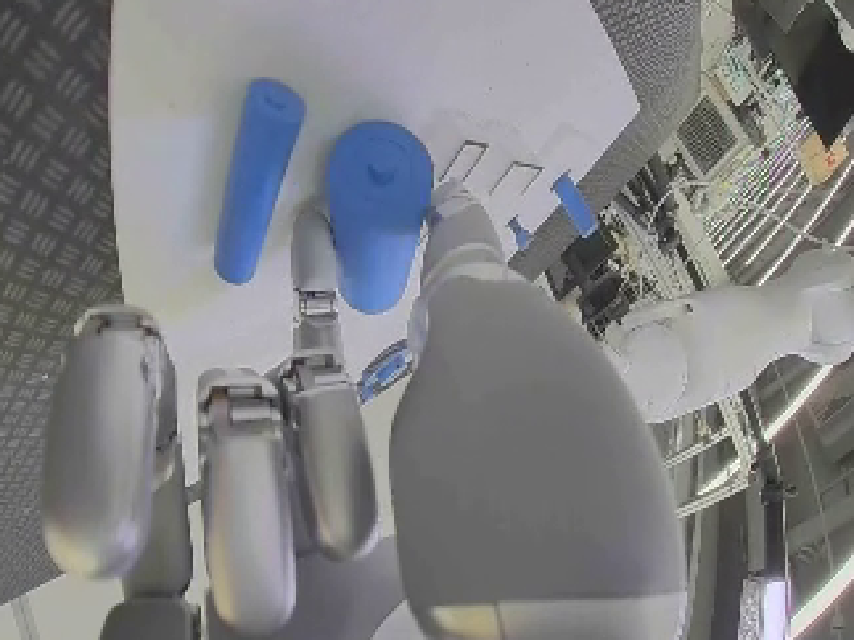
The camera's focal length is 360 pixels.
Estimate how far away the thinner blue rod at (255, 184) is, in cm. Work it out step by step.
Physical size ≈ 4.9 cm
Edges: (233, 284), (279, 83)
Apparent size = √((279 − 233)² + (284 − 83)²) = 206 px
Depth = focal length × physical size ÷ apparent size = 360 × 4.9 ÷ 206 = 8.6 cm
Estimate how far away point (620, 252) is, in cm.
163.0
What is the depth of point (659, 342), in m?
0.33
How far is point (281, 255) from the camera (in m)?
0.13
